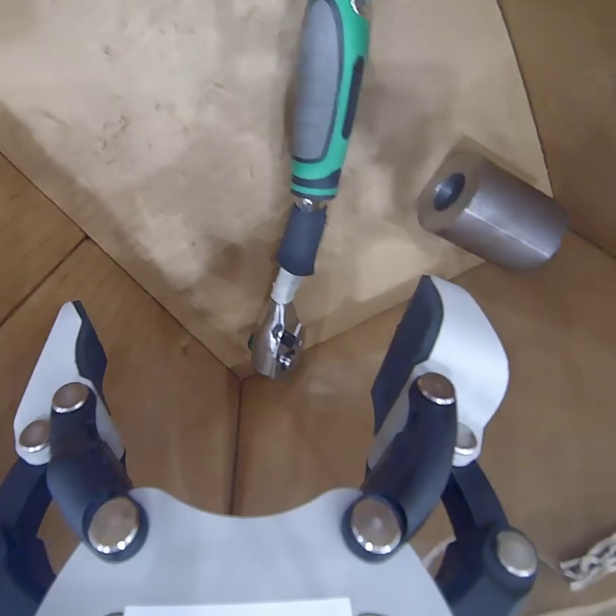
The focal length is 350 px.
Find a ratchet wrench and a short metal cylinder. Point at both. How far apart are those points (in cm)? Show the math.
Ratchet wrench: pixel (318, 106), depth ≈ 13.6 cm
Short metal cylinder: pixel (493, 219), depth ≈ 14.8 cm
Gap in the image plane ≈ 9.0 cm
Depth gap = 14.8 - 13.6 = 1.2 cm
Straight-line distance = √(gap in the image plane² + depth gap²) = √(9.0² + 1.2²) = 9.1 cm
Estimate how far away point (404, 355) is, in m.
0.094
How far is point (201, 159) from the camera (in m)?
0.174
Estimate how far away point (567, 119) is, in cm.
13.3
